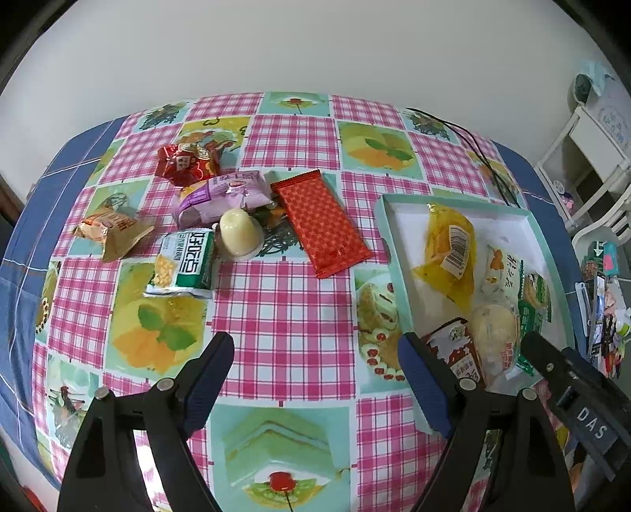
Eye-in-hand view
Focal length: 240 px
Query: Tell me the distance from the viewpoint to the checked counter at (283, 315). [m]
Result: 0.203 meters
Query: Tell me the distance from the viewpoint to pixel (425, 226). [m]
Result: 0.254 meters
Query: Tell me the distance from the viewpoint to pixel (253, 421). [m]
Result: 0.162 meters
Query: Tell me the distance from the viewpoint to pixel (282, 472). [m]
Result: 0.144 meters
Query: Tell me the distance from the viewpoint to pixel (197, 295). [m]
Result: 0.181 meters
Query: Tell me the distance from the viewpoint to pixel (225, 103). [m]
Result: 0.323 meters
